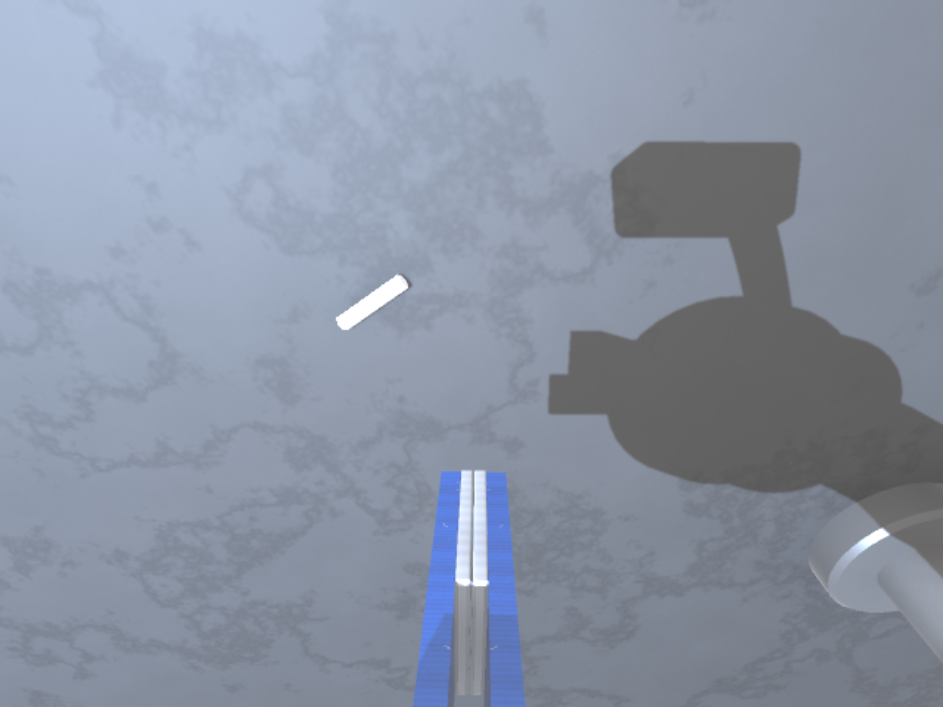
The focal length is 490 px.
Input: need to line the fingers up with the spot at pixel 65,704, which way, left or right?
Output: The answer is left.
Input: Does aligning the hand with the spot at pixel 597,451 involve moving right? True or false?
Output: true
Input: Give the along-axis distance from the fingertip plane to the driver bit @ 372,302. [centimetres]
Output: The driver bit @ 372,302: 10.5 cm.
